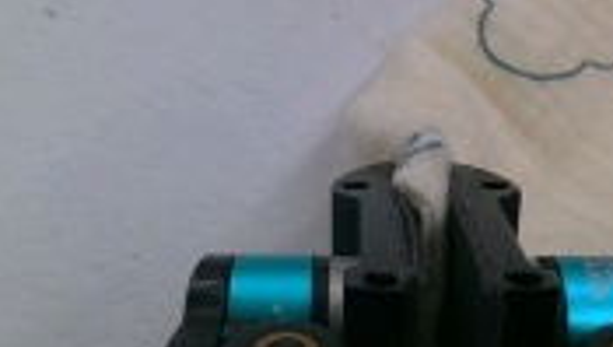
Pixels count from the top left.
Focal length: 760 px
Measured from the camera, is the surface at (481, 222) farther than the surface at (99, 110)? (Y/N)
N
Need depth of the surface at (134, 194) from the camera. Answer in centimeters. Leave out the unit.
13.2
How far does the camera sit from the surface at (288, 201)? Answer in centimeters. Leave out the unit.
13.4
